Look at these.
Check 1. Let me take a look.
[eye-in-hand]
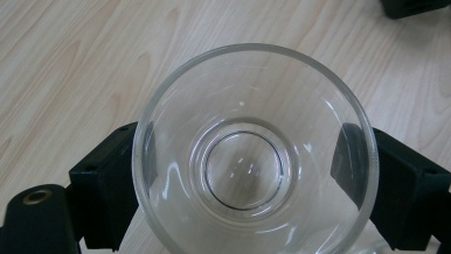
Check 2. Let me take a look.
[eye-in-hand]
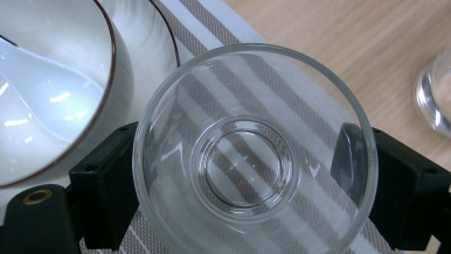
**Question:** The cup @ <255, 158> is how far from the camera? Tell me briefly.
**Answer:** About 159 mm from the camera.

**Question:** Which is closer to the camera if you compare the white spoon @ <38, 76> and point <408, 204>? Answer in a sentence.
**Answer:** Point <408, 204> is nearer.

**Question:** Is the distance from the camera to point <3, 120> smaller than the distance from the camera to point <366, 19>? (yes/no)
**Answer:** yes

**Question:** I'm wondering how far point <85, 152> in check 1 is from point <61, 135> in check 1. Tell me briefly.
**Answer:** Roughly 27 mm in a straight line.

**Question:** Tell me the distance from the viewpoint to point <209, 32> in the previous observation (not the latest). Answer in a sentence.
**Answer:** It's about 214 mm away.

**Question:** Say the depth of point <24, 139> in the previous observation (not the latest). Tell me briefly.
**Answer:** Around 204 mm.

